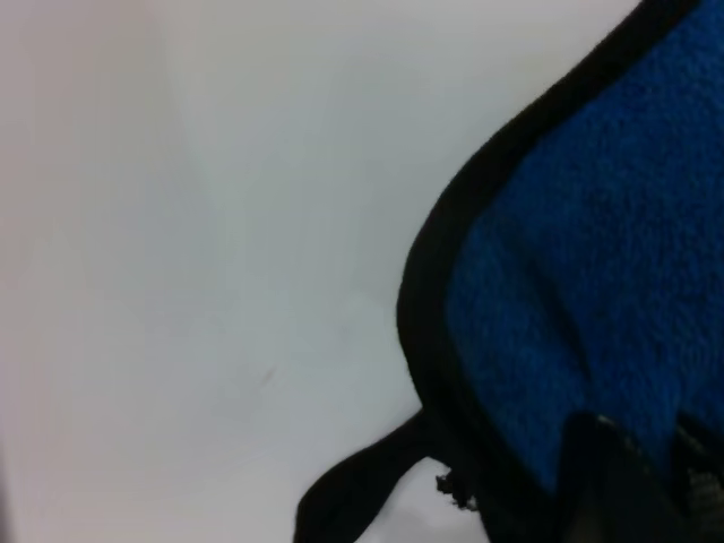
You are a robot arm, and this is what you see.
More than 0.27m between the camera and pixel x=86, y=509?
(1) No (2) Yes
(1) No
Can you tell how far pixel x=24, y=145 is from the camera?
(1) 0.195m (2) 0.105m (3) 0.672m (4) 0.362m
(1) 0.195m
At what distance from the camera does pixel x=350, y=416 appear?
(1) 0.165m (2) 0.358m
(1) 0.165m
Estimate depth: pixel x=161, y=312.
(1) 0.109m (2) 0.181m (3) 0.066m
(2) 0.181m
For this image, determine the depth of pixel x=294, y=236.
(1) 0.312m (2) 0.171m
(2) 0.171m
